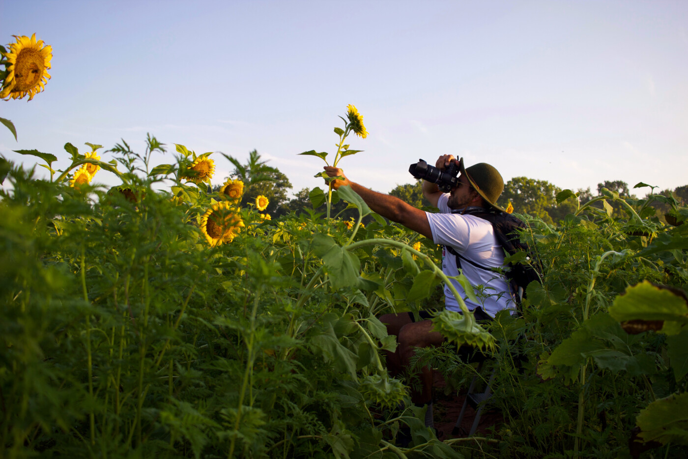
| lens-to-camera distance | 2.40 m |
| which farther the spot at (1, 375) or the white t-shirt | The white t-shirt |
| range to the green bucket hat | 2.43 m |
